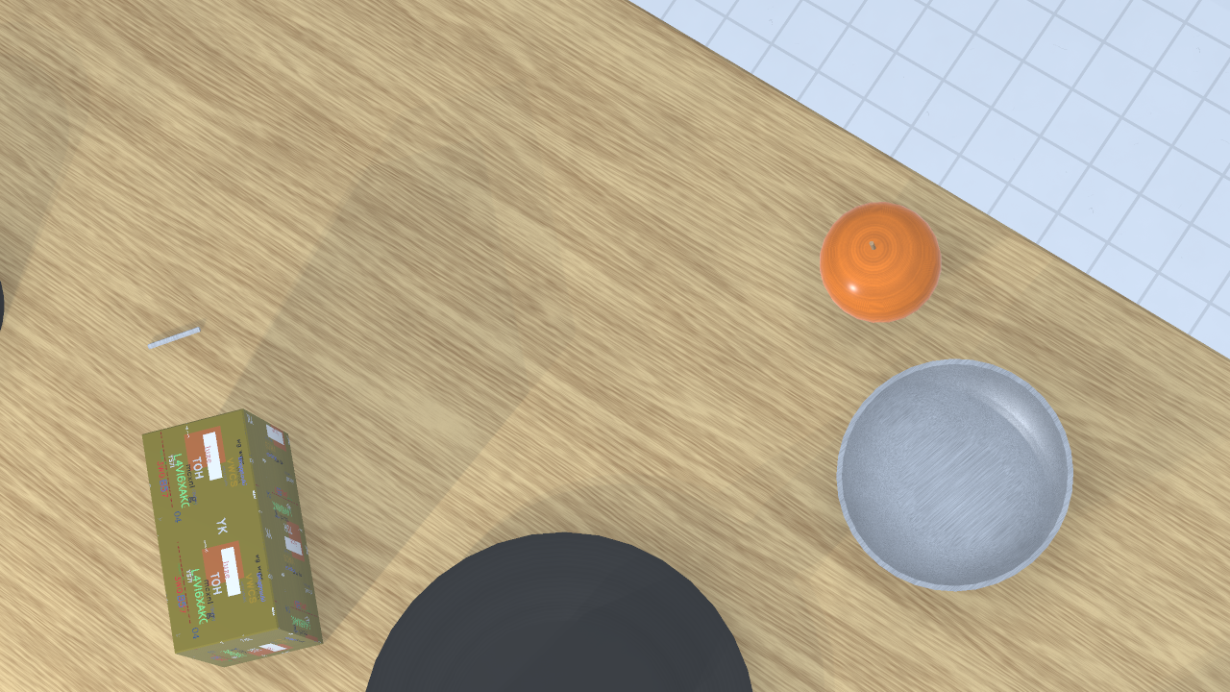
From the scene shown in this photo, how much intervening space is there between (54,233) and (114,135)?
0.072 metres

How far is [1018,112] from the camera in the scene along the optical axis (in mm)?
2437

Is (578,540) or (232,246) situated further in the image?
(232,246)

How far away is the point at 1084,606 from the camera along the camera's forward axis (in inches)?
55.51

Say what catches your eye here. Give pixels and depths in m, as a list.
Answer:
- bowl [954,475]: 1.438 m

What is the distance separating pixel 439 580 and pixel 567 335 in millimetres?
164

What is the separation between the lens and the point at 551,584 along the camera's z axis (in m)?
1.468

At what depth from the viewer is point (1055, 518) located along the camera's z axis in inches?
54.67

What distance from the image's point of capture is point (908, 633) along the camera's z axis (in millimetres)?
1428

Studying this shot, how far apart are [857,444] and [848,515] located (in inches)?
1.78

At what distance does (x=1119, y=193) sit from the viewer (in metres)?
2.398

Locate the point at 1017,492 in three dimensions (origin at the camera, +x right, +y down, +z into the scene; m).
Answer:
(0.227, 0.083, 1.427)

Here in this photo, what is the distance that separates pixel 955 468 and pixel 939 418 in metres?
0.030

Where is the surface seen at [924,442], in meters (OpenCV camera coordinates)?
(0.177, 0.055, 1.445)

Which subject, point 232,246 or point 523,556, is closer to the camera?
point 523,556

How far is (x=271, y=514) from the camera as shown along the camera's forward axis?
1.465 m

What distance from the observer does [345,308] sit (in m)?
1.546
